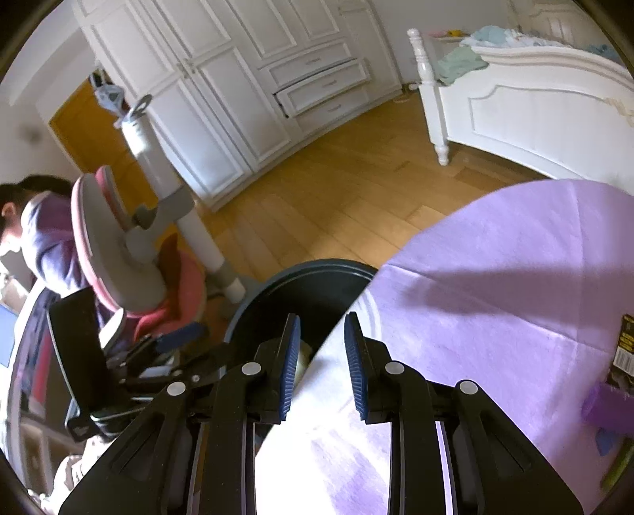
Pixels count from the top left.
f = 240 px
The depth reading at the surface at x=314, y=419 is fourteen centimetres.
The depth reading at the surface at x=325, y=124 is one hundred eighty centimetres.
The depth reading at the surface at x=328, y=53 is one hundred forty-four centimetres.
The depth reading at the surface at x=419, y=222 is ninety-two centimetres.
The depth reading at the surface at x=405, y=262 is eighteen centimetres.
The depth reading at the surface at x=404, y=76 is one hundred eighty-five centimetres.
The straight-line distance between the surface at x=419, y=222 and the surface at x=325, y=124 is one hundred thirty-seven centimetres.
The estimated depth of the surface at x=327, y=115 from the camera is one hundred seventy-six centimetres.
